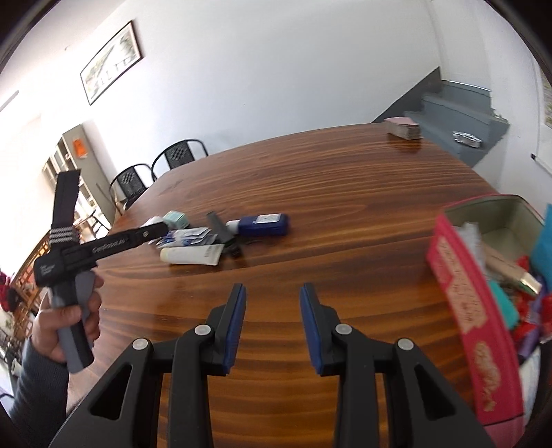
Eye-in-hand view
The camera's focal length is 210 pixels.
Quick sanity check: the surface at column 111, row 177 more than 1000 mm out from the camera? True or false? true
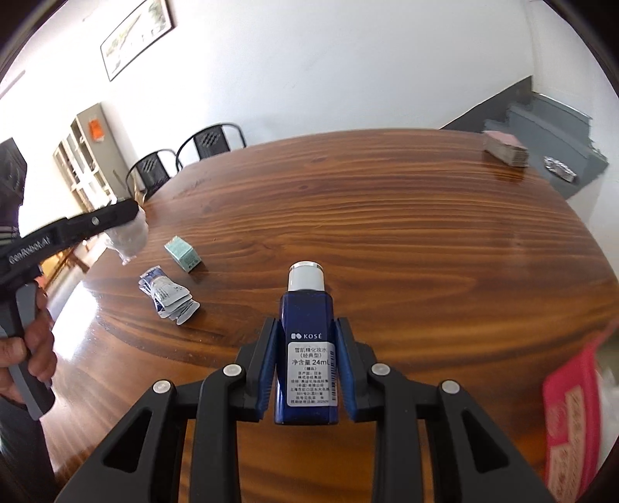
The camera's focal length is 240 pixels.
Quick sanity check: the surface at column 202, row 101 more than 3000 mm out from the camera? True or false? false
